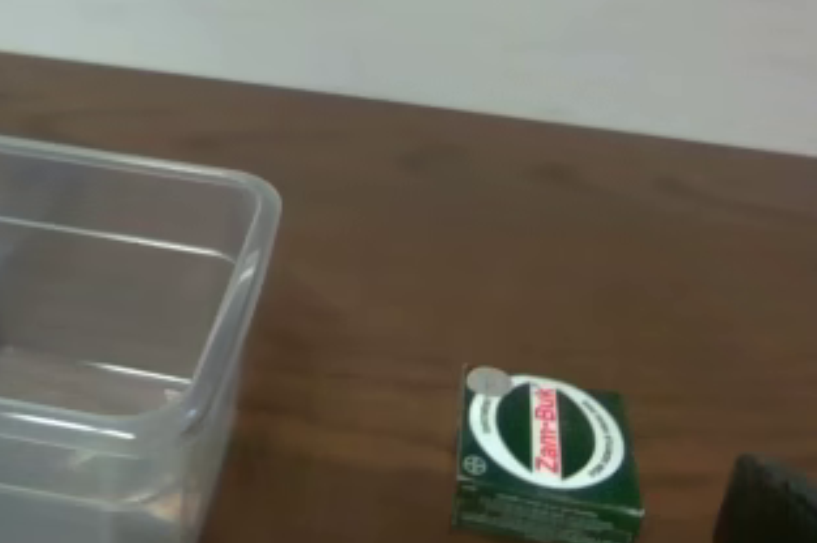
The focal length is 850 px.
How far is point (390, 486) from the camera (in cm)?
31.4
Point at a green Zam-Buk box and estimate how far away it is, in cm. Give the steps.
Location: (546, 460)
Opposite edges: (460, 445), (634, 479)
Span in pixels = √((634 - 460)² + (479 - 445)²) = 177 px
Physical span ≈ 6.0 cm
Distance from the camera = focal length × physical span / span in pixels = 850 × 6.0 / 177 = 28.8 cm
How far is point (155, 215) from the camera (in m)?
0.314
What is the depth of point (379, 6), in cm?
57.8
